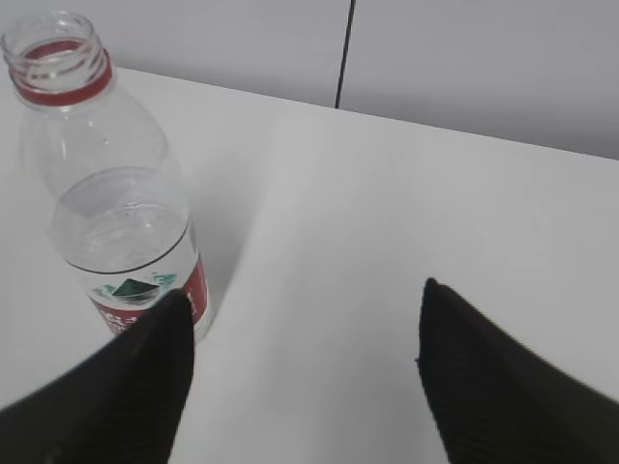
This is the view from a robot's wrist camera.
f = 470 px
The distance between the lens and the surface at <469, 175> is 438mm.
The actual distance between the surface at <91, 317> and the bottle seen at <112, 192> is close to 175mm.
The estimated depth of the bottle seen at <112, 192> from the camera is 197mm.
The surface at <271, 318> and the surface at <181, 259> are 116mm apart.
